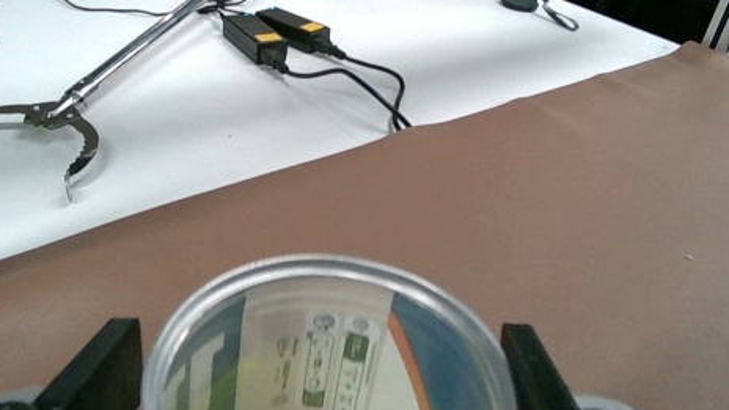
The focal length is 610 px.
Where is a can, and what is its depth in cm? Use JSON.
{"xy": [315, 374], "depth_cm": 16.1}
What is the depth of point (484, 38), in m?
0.97
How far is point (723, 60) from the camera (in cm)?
99.4
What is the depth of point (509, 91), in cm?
79.5
